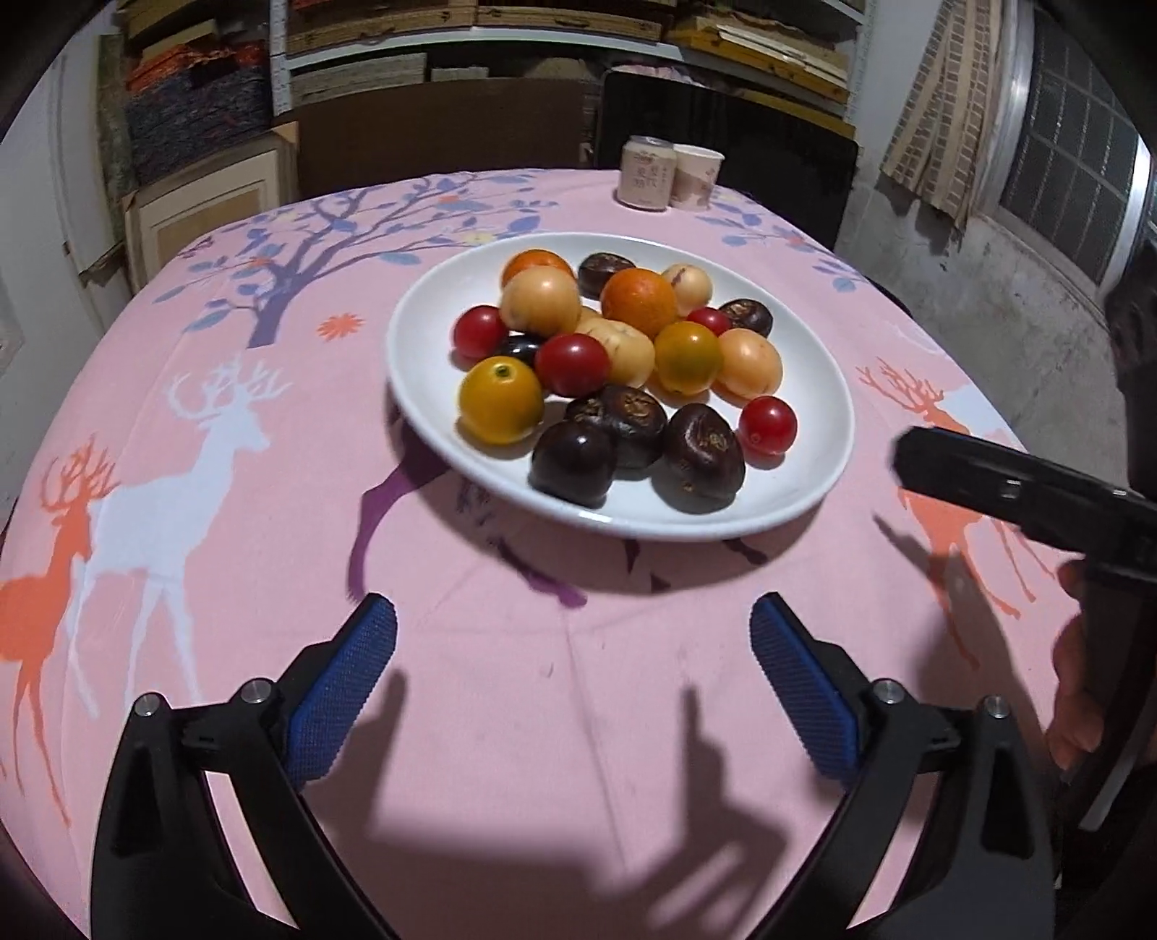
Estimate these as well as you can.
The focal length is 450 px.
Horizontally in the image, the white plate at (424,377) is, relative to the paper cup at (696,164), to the left.
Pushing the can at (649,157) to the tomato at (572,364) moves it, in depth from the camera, closer
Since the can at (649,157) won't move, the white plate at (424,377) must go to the right in the image to meet it.
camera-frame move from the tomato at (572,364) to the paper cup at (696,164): 6.0 inches right, 13.3 inches up and 10.0 inches forward
